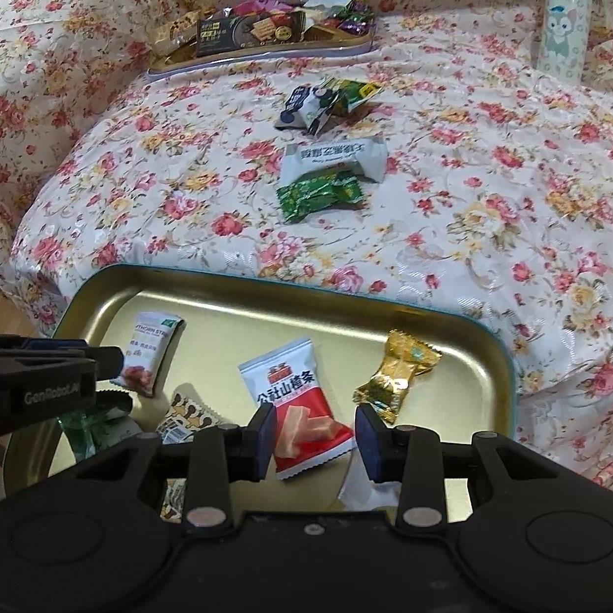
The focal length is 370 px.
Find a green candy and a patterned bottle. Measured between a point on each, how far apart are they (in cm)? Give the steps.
Green candy: pixel (306, 196), depth ≈ 24.3 cm
Patterned bottle: pixel (555, 63), depth ≈ 30.8 cm
Offset across the image ≈ 39.6 cm
Depth offset = 30.8 − 24.3 = 6.5 cm
Straight-line distance = √(offset across the image² + depth offset²) = √(39.6² + 6.5²) = 40.1 cm
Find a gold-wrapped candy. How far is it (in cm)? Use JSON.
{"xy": [410, 357], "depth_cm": 21.5}
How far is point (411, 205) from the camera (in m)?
0.246
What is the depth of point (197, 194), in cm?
28.0
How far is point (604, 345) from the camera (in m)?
0.182
